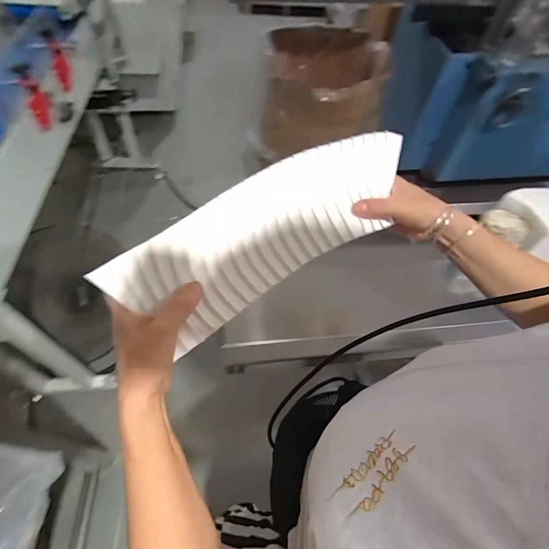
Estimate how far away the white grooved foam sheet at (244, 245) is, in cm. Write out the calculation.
Edges: (122, 305), (402, 135)
Actual span: about 36.6 cm
Apparent span = sqrt((402 - 122)^2 + (305 - 135)^2) = 328 px
Focal length: about 330 px
Distance = focal length * actual span / apparent span = 330 * 36.6 / 328 = 36.8 cm
